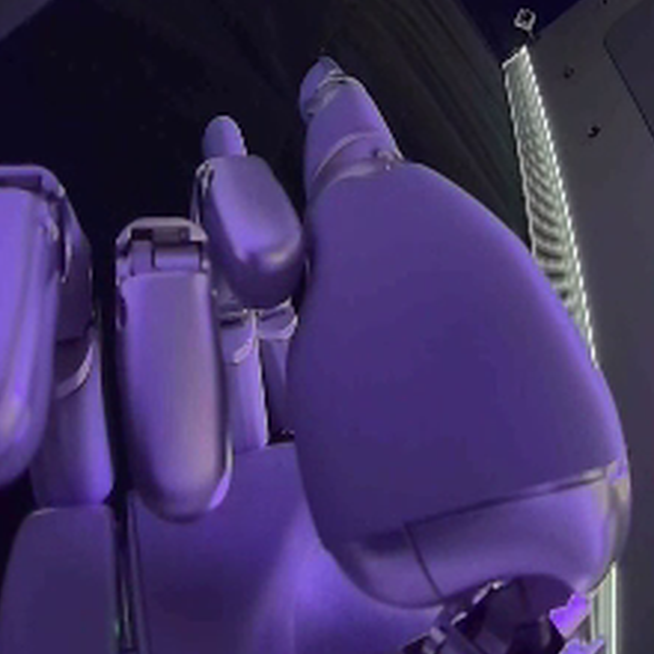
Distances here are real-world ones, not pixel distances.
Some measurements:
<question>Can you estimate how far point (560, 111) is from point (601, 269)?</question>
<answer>1.07 m</answer>
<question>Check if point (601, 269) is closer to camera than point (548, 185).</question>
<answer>Yes</answer>
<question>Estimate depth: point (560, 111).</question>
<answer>2.26 m</answer>
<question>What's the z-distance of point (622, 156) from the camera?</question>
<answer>1.80 m</answer>
